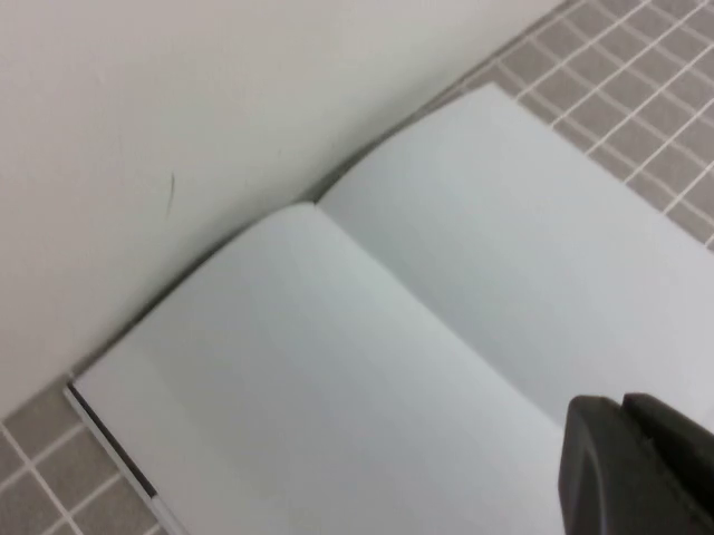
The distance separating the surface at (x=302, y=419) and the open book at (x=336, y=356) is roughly 2.0 inches.
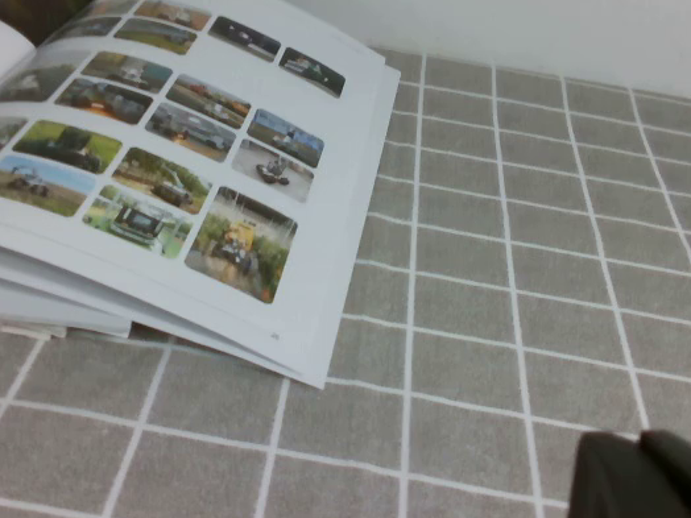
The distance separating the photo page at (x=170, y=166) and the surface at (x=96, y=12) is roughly 6.2 inches.
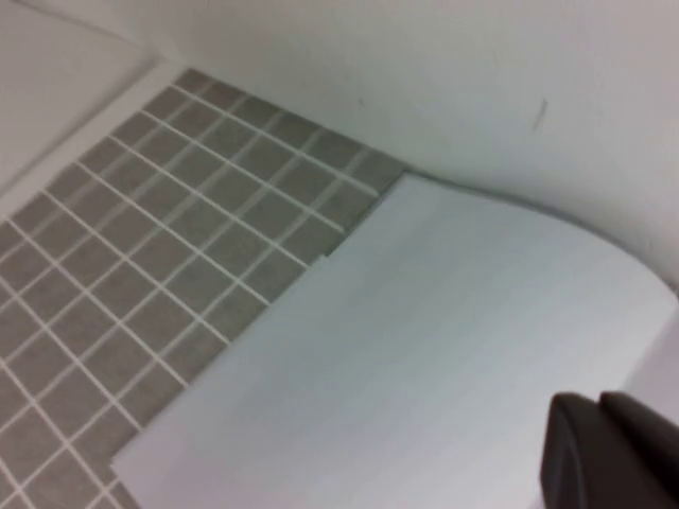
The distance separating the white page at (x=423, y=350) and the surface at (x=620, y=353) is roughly 4.1 inches.
